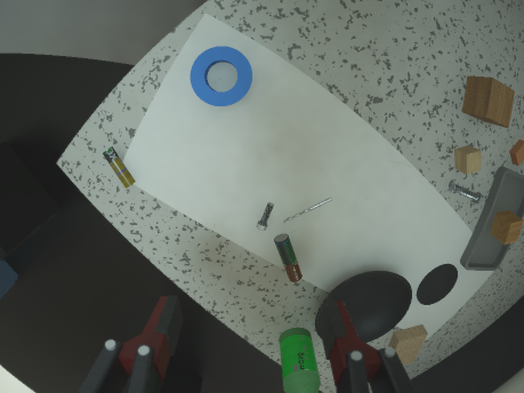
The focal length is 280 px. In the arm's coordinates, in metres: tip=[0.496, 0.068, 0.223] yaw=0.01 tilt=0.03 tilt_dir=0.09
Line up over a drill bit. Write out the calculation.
Drill bit: pixel (311, 208)
Spot straight below the gripper: (249, 181)
Gap right in the picture: about 0.072 m
Gap up in the picture: about -0.030 m
Picture right, in the arm's axes = (cos(yaw), sin(yaw)) = (cos(0.01), sin(0.01)) = (1.000, 0.010)
Picture up, in the arm's axes = (-sin(yaw), cos(yaw)) = (-0.010, 1.000)
Move = gap right * picture right + gap up * picture up = 0.072 * (1.000, 0.010) + (-0.030) * (-0.010, 1.000) = (0.072, -0.029) m
Target = tip + move = (0.496, 0.068) + (0.072, -0.029) = (0.568, 0.039) m
Distance to move = sqrt(0.072^2 + (-0.029)^2) = 0.078 m
Lined up already (within 0.02 m)? 0.078 >= 0.02, so no
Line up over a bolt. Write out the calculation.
Bolt: pixel (265, 217)
Spot straight below the gripper: (249, 181)
Gap right in the picture: about 0.018 m
Gap up in the picture: about -0.039 m
Picture right, in the arm's axes = (cos(yaw), sin(yaw)) = (cos(0.01), sin(0.01)) = (1.000, 0.010)
Picture up, in the arm's axes = (-sin(yaw), cos(yaw)) = (-0.010, 1.000)
Move = gap right * picture right + gap up * picture up = 0.018 * (1.000, 0.010) + (-0.039) * (-0.010, 1.000) = (0.018, -0.039) m
Target = tip + move = (0.496, 0.068) + (0.018, -0.039) = (0.514, 0.029) m
Distance to move = sqrt(0.018^2 + (-0.039)^2) = 0.043 m
Lined up already (within 0.02 m)? 0.043 >= 0.02, so no
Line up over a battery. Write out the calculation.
Battery: pixel (288, 257)
Spot straight below the gripper: (249, 181)
Gap right in the picture: about 0.047 m
Gap up in the picture: about -0.088 m
Picture right, in the arm's axes = (cos(yaw), sin(yaw)) = (cos(0.01), sin(0.01)) = (1.000, 0.010)
Picture up, in the arm's axes = (-sin(yaw), cos(yaw)) = (-0.010, 1.000)
Move = gap right * picture right + gap up * picture up = 0.047 * (1.000, 0.010) + (-0.088) * (-0.010, 1.000) = (0.048, -0.088) m
Target = tip + move = (0.496, 0.068) + (0.048, -0.088) = (0.544, -0.020) m
Distance to move = sqrt(0.048^2 + (-0.088)^2) = 0.100 m
Lined up already (within 0.02 m)? 0.100 >= 0.02, so no
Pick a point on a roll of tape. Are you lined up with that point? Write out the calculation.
Roll of tape: pixel (209, 61)
Spot straight below the gripper: (249, 181)
Gap right in the picture: about -0.040 m
Gap up in the picture: about 0.129 m
Picture right, in the arm's axes = (cos(yaw), sin(yaw)) = (cos(0.01), sin(0.01)) = (1.000, 0.010)
Picture up, in the arm's axes = (-sin(yaw), cos(yaw)) = (-0.010, 1.000)
Move = gap right * picture right + gap up * picture up = -0.040 * (1.000, 0.010) + 0.129 * (-0.010, 1.000) = (-0.041, 0.129) m
Target = tip + move = (0.496, 0.068) + (-0.041, 0.129) = (0.455, 0.197) m
Distance to move = sqrt((-0.041)^2 + 0.129^2) = 0.135 m
Lined up (within 0.02 m)? 0.135 >= 0.02, so no
